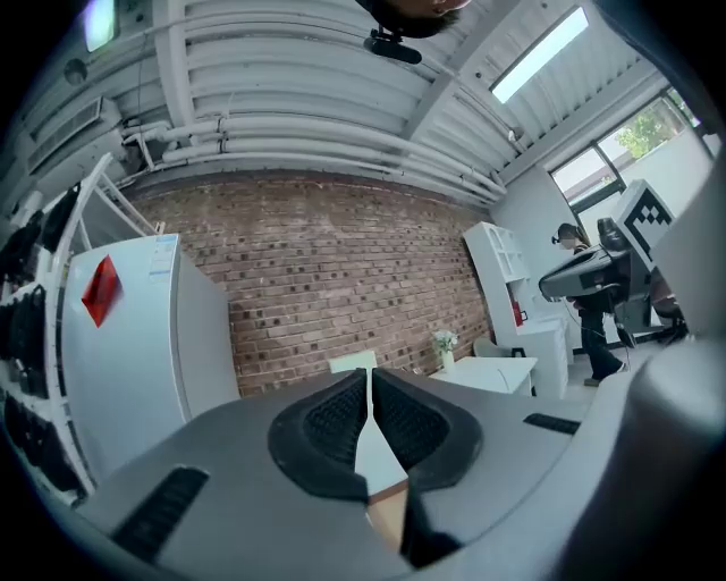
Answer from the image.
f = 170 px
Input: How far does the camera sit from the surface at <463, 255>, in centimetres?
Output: 167.3 centimetres
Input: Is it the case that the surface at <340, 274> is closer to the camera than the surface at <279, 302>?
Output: nope
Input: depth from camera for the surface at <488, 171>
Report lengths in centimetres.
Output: 197.3 centimetres
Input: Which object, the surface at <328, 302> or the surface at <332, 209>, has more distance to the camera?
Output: the surface at <332, 209>
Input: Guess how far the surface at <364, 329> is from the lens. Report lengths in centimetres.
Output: 106.1 centimetres
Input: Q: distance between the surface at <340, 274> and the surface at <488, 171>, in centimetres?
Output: 278.3 centimetres
